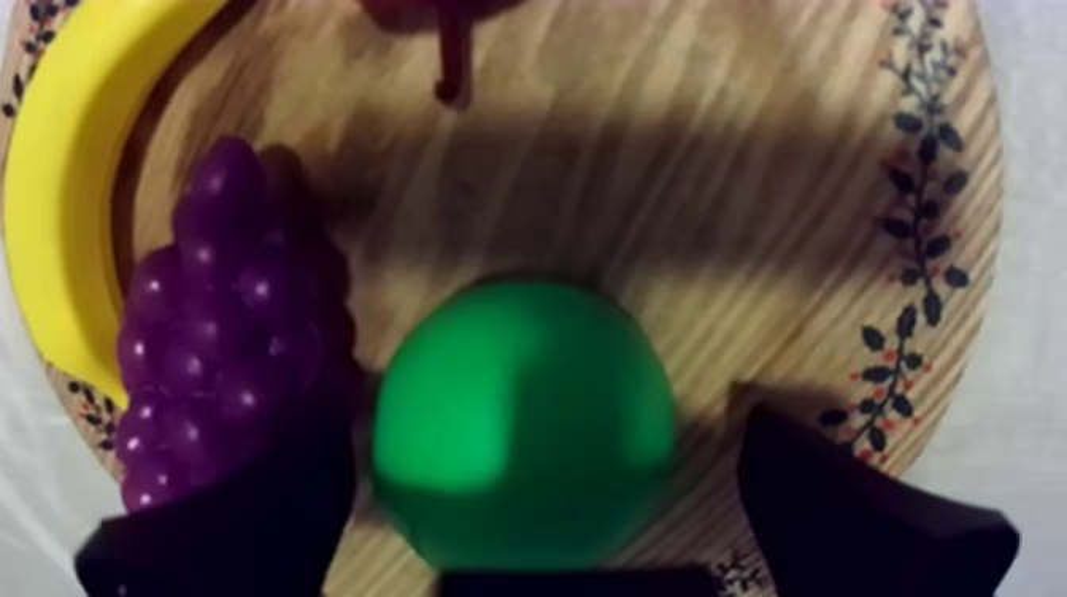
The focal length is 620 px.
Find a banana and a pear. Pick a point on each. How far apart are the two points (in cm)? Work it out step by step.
Banana: pixel (81, 173), depth ≈ 13.6 cm
Pear: pixel (508, 365), depth ≈ 11.0 cm
Gap in the image plane ≈ 13.2 cm
Depth gap = 13.6 − 11.0 = 2.6 cm
Distance = √(gap in the image plane² + depth gap²) = √(13.2² + 2.6²) = 13.5 cm
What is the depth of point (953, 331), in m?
0.13
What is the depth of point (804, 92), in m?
0.13
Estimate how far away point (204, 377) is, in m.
0.13
